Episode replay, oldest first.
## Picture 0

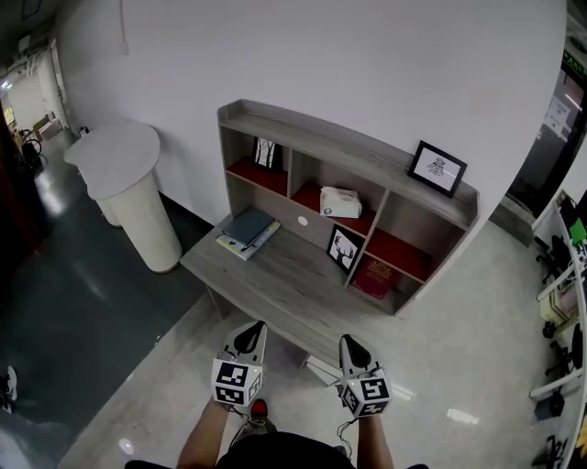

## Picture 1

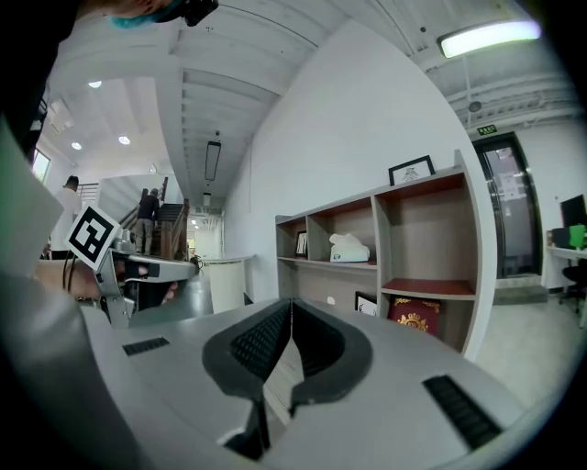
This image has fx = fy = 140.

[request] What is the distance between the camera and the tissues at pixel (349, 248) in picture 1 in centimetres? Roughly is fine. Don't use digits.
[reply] forty-six centimetres
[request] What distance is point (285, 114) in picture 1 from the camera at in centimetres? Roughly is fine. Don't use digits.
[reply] one hundred three centimetres
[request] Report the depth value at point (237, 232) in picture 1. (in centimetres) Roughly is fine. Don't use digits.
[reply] two hundred thirty-two centimetres
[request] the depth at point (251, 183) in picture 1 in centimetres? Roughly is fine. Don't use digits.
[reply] one hundred sixty-seven centimetres
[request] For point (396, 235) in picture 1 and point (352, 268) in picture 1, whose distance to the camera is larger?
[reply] point (352, 268) in picture 1
